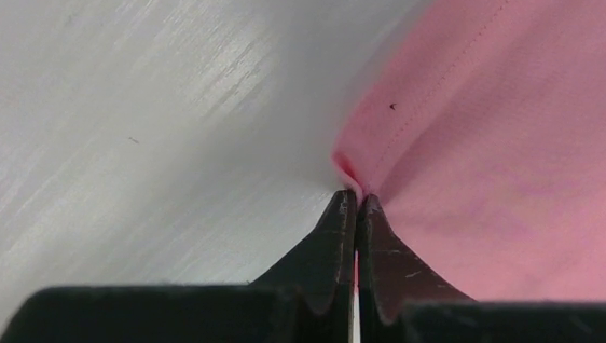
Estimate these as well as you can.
please estimate depth for the surface at <133, 36>
[centimetres] A rough figure will do. Use a full sentence.
The image puts the surface at <133, 36> at a depth of 14 centimetres.
Of the surface at <399, 232> and the surface at <453, 59>, which one is farther from the camera? Use a full sentence.
From the camera's viewpoint, the farther of the surface at <453, 59> and the surface at <399, 232> is the surface at <399, 232>.
distance camera the pink t-shirt located at <579, 103>
[centimetres] A rough figure will do. Use a full sentence.
The camera is separated from the pink t-shirt located at <579, 103> by 13 centimetres.
Camera-to-surface at <100, 153> range, in centimetres? A rough figure will do. Use a full sentence.
The surface at <100, 153> is at a depth of 15 centimetres.
Check: the surface at <539, 232> nearer than 11 centimetres to camera? Return a boolean.
False
Please estimate how far the surface at <453, 59> lies from the pink t-shirt located at <579, 103>. [centimetres] A rough figure will do. Use a full sentence.
The segment joining the surface at <453, 59> and the pink t-shirt located at <579, 103> has a length of 4 centimetres.
